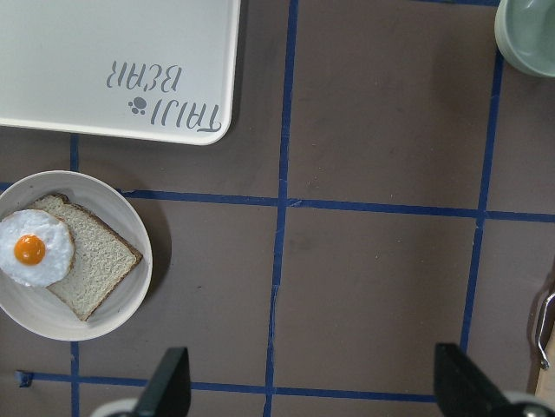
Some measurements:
### If this photo were printed across a two-page spread, which page would the egg seen at (37, 249) be on, left or right?
A. right B. left
B. left

### If this image is rotated 90 degrees counterclockwise, would the egg seen at (37, 249) end up above or below the gripper?
A. above B. below
B. below

